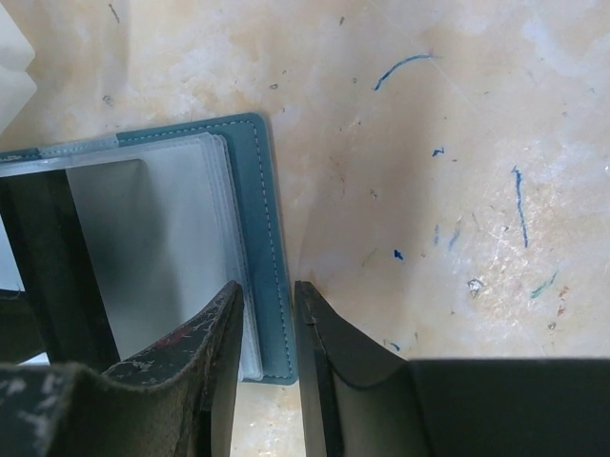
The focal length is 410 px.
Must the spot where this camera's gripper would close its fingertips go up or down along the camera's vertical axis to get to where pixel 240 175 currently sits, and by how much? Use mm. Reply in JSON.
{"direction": "up", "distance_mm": 40}

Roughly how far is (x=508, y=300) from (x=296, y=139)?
0.282 ft

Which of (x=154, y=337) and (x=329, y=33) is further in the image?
(x=154, y=337)

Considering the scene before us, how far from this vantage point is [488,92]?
0.121 metres

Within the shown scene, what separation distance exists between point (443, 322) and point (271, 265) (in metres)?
0.063

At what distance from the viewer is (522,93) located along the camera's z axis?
0.119 meters

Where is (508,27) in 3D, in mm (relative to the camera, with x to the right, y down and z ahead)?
(55, -55, 115)

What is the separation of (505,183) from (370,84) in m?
0.050

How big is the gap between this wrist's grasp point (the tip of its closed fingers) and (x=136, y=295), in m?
0.054

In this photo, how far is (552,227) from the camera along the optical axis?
12.6cm

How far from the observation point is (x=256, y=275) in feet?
0.505

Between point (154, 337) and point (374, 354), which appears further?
point (154, 337)

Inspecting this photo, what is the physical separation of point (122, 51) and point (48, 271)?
0.283 feet

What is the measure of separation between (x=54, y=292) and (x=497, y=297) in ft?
0.512

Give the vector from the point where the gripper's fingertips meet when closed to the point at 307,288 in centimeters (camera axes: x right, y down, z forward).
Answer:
(1.4, -0.2, -1.6)

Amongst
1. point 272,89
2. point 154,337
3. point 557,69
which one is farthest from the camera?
point 154,337

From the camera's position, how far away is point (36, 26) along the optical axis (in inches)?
6.10

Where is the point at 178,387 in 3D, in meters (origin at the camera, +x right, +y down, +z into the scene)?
(-0.017, 0.021, 0.054)

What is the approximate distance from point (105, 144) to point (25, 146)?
1.77 inches

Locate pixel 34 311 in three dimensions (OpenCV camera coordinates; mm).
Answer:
(-102, 31, 148)

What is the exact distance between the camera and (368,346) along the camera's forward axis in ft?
0.289

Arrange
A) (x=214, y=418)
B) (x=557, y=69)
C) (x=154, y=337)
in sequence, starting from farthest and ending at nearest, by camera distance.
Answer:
(x=154, y=337), (x=557, y=69), (x=214, y=418)

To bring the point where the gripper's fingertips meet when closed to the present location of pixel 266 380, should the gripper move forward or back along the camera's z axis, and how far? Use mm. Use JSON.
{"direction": "forward", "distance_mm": 19}

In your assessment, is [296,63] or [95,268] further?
[95,268]

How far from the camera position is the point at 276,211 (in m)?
0.147

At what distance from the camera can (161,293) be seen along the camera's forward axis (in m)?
0.159

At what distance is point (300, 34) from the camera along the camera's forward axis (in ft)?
0.427
